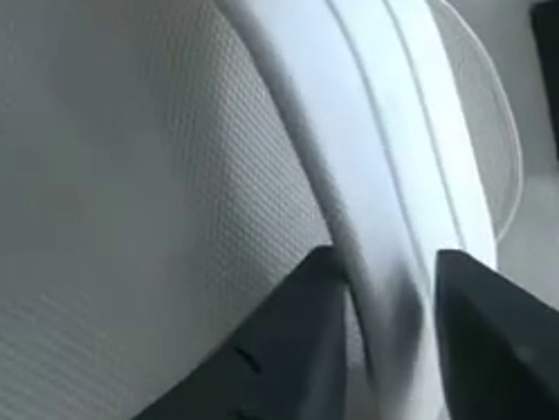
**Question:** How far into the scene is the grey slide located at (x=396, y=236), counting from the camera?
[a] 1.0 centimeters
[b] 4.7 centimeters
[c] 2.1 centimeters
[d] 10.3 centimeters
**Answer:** [d]

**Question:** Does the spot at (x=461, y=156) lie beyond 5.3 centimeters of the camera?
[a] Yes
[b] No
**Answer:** [a]

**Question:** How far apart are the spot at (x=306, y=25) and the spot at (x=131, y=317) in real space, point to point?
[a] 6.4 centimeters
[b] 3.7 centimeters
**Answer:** [a]

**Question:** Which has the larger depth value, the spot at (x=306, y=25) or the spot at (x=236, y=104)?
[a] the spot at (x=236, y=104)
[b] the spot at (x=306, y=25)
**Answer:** [a]

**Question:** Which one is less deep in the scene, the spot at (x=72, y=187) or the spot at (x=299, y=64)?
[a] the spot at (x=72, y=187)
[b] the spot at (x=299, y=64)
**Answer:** [b]

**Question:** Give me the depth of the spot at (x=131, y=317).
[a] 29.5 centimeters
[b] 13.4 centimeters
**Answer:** [b]

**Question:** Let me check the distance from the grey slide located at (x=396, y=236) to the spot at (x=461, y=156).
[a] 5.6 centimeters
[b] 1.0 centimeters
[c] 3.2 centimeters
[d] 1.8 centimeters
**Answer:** [c]

